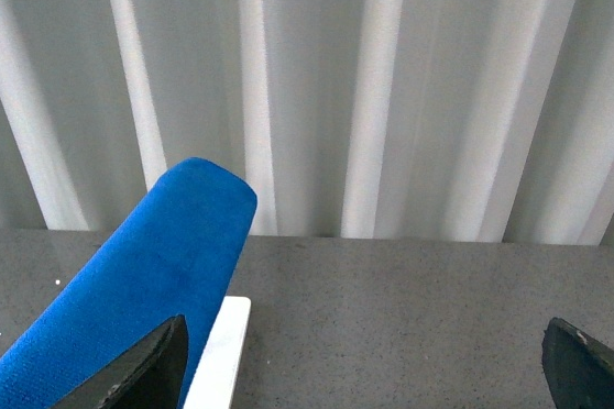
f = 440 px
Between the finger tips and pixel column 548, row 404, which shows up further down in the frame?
In the frame, pixel column 548, row 404 appears further down.
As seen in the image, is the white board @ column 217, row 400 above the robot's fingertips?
No.
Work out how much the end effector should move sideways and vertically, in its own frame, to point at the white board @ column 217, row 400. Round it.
You'd move 10 centimetres left and 25 centimetres down.
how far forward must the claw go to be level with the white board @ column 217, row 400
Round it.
The white board @ column 217, row 400 is 20 centimetres ahead.
